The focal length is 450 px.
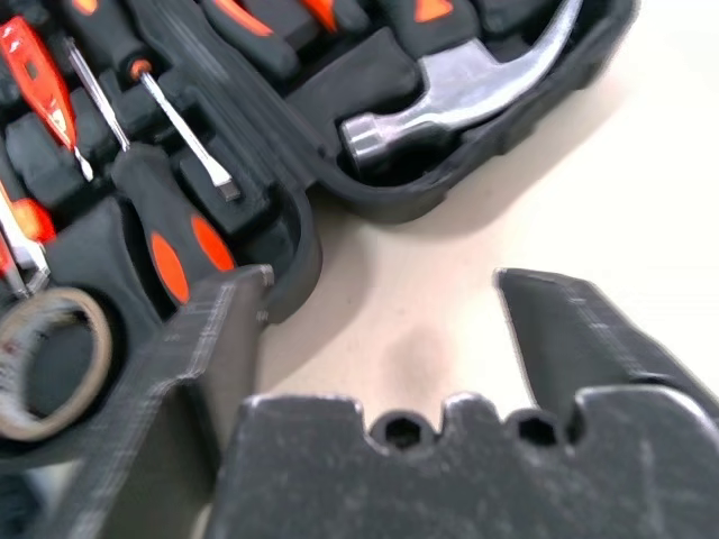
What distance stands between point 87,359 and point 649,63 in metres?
0.241

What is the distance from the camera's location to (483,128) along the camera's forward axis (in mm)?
155

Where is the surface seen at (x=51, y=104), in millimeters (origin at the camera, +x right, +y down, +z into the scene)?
(-132, -70, 190)

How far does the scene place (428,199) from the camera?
0.153m

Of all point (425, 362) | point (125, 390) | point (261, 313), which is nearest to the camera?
point (125, 390)

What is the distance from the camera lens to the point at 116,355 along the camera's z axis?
0.475ft

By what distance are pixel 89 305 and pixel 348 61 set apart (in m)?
0.133

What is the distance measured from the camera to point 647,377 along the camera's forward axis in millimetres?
62

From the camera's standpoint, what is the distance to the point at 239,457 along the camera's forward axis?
5.1 cm

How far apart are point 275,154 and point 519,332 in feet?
0.372

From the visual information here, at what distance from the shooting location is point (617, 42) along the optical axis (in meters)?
0.158

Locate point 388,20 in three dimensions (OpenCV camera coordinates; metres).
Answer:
(0.013, -0.101, 0.182)

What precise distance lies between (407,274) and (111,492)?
5.04 inches

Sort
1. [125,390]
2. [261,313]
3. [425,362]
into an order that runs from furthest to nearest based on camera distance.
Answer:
[425,362]
[261,313]
[125,390]

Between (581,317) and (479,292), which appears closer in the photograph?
(581,317)

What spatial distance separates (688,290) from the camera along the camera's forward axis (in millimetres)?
148

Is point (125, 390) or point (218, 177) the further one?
point (218, 177)

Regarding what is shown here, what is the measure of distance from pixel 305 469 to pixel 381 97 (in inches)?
5.90

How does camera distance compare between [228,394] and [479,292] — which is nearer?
[228,394]

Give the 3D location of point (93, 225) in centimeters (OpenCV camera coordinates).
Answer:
(-9.8, -1.6, 16.4)

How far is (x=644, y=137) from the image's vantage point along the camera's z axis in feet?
0.554

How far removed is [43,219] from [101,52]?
86 mm

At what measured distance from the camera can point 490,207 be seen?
17.1 centimetres
